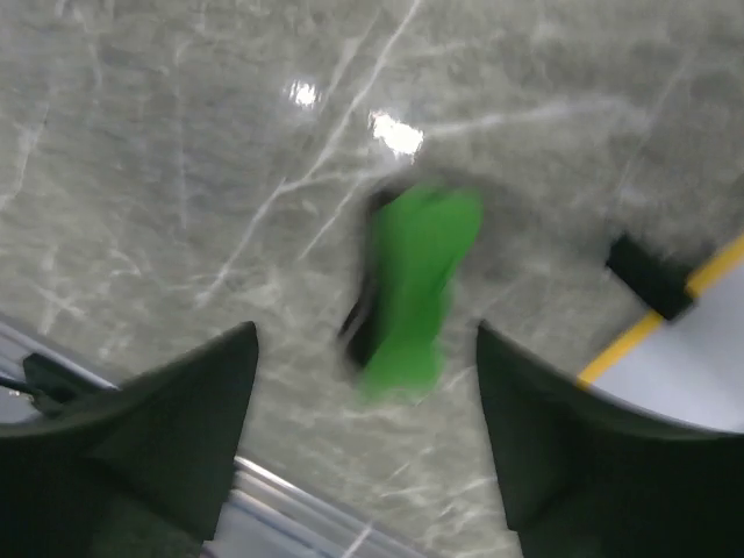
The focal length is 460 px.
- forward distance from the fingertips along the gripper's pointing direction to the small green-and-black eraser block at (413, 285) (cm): 2.1
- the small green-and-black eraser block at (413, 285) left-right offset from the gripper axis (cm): right by 1.7
